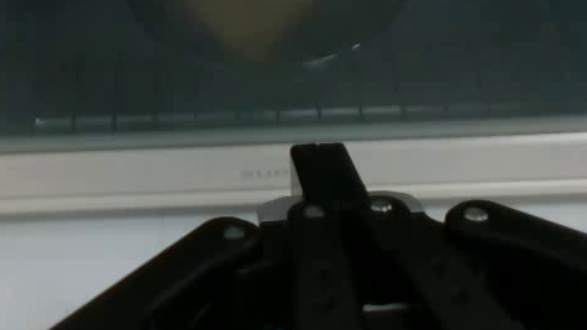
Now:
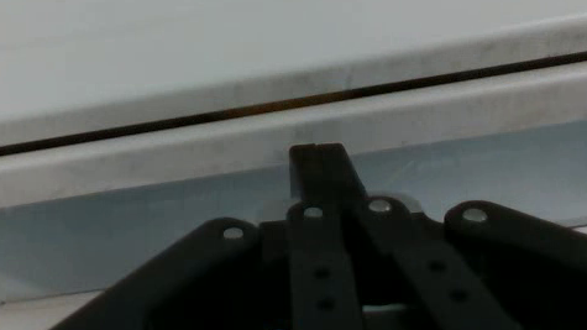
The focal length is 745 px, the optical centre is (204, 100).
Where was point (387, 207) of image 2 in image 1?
on the gripper
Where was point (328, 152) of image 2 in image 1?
on the gripper
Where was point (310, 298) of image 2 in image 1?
on the gripper
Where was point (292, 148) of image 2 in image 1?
on the gripper
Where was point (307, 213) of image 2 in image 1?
on the gripper
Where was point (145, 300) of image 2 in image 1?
on the gripper
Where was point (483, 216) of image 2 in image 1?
on the gripper
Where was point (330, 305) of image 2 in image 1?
on the gripper
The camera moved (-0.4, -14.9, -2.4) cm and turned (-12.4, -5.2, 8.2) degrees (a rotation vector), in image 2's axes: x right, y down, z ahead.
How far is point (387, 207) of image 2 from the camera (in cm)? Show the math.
In image 1: it moves with the camera, so can't triangulate
Depth: about 14.7 cm
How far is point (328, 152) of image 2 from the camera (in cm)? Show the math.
In image 1: it moves with the camera, so can't triangulate
Depth: about 18.2 cm
